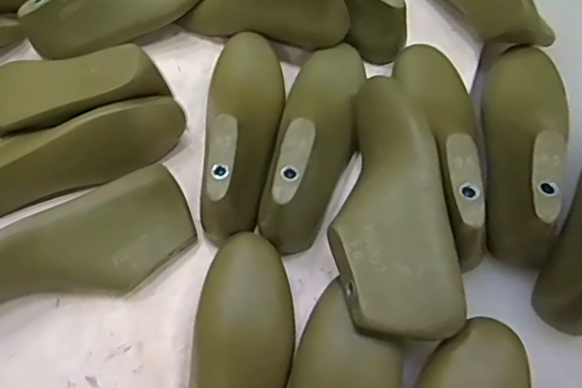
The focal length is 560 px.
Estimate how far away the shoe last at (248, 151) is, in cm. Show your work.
Edges: (260, 35), (212, 241)
True span ≈ 22.4 cm
Span in pixels = √((260 − 212)² + (241 − 35)²) = 212 px
Depth = focal length × true span ÷ span in pixels = 560 × 22.4 ÷ 212 = 59.2 cm
